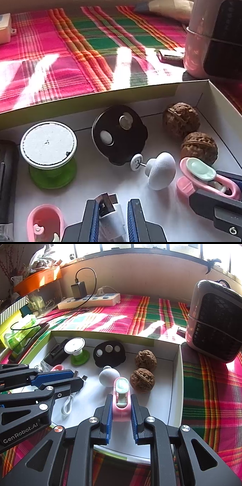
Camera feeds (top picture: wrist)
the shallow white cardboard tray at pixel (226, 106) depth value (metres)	0.179
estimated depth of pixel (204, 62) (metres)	0.231
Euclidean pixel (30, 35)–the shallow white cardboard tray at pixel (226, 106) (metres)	0.281
